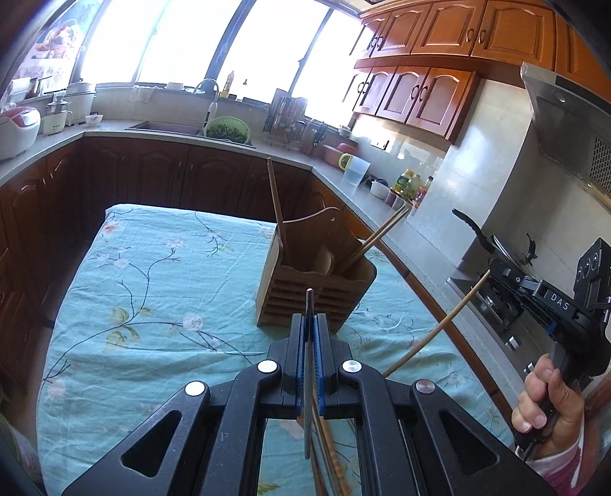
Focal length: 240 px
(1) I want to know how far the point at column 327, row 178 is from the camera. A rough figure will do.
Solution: About 125 centimetres.
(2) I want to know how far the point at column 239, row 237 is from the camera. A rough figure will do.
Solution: About 55 centimetres.
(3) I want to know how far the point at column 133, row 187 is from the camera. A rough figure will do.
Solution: About 106 centimetres.
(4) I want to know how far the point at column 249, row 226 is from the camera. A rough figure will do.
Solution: About 61 centimetres.
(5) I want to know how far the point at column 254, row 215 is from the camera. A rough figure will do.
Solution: About 146 centimetres.
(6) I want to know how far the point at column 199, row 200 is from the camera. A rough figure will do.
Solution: About 127 centimetres.
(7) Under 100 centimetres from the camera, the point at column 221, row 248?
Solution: Yes.
